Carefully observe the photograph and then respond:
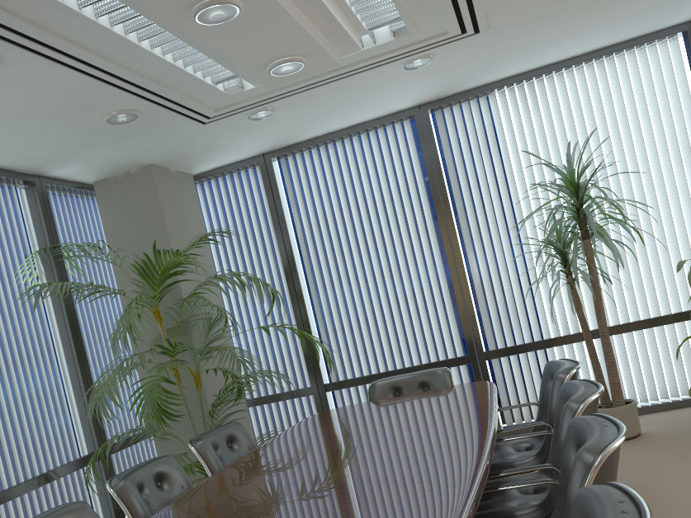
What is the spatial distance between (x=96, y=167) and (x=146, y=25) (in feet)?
8.34

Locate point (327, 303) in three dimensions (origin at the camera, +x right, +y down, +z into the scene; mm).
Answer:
(-175, 425, 6977)

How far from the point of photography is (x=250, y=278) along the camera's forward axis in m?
5.10

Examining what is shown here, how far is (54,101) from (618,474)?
13.8 ft

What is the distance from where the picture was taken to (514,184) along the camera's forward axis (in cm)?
650

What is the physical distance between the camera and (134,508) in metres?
3.52

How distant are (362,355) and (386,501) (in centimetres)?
434

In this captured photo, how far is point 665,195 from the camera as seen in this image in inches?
244

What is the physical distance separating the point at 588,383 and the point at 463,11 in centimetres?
244

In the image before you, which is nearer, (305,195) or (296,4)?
(296,4)

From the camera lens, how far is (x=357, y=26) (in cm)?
443

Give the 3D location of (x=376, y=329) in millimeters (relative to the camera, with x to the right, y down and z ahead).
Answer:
(285, 661, 6786)

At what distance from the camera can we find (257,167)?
7111 mm

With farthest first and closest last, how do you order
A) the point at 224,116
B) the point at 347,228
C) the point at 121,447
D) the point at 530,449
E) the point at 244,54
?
the point at 347,228, the point at 121,447, the point at 224,116, the point at 530,449, the point at 244,54

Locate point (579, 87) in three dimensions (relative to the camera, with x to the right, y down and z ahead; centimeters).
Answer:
(198, -144, 641)

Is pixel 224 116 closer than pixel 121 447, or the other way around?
pixel 224 116

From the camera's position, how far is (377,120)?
22.0ft

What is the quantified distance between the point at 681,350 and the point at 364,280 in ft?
9.13

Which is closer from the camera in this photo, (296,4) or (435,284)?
(296,4)

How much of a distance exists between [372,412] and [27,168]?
128 inches

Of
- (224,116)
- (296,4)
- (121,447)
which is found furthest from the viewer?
(121,447)

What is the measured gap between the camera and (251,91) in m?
5.12

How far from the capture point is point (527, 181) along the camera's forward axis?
21.4ft
